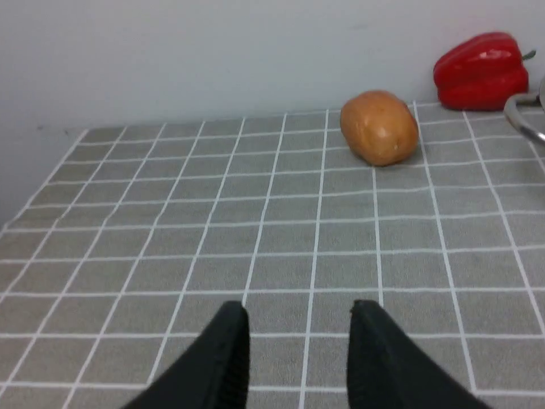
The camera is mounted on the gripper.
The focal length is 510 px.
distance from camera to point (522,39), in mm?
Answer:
about 519 millimetres
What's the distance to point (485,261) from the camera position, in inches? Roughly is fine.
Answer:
about 13 inches
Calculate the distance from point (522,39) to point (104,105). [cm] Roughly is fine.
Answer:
about 46 centimetres
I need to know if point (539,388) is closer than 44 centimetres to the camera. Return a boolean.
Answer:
true
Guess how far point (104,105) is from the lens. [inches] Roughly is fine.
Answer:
about 24 inches
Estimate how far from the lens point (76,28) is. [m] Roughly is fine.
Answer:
about 0.55 metres
